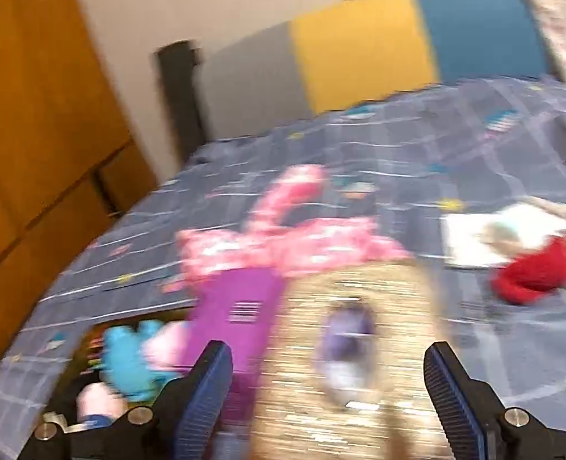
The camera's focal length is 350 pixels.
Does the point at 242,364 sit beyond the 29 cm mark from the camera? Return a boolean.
false

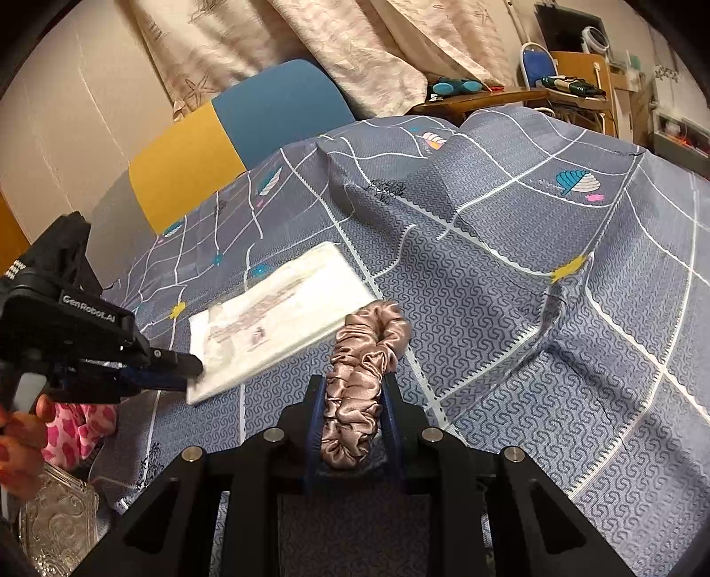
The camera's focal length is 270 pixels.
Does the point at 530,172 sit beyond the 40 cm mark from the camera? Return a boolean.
false

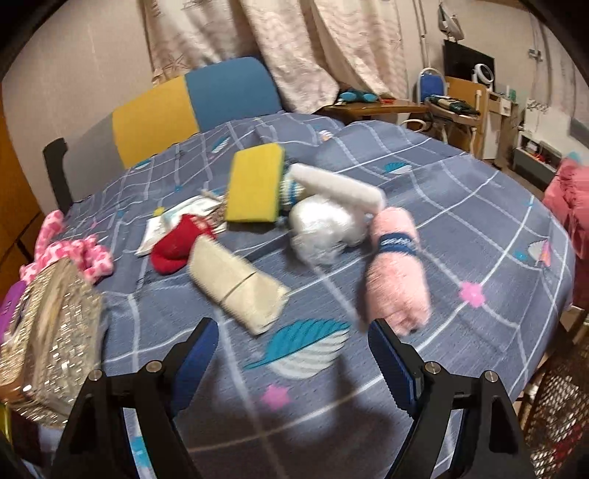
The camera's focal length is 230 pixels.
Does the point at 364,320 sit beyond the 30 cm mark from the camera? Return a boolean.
false

